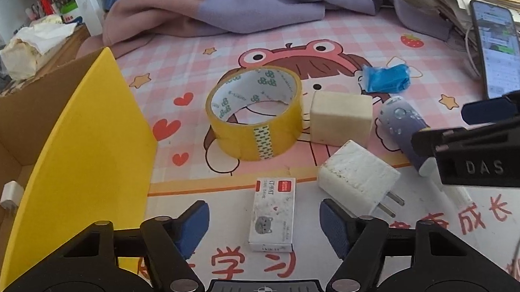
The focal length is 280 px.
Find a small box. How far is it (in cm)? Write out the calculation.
Pixel: (273, 219)
Endpoints: (251, 213), (294, 215)
Span in the image = √((294 − 251)² + (215 − 213)²) = 43 px
Real span ≈ 3.0 cm
Distance from the camera = focal length × real span / span in the image = 280 × 3.0 / 43 = 19.5 cm
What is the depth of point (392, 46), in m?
0.351
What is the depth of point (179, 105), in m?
0.310
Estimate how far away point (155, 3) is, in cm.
38.5
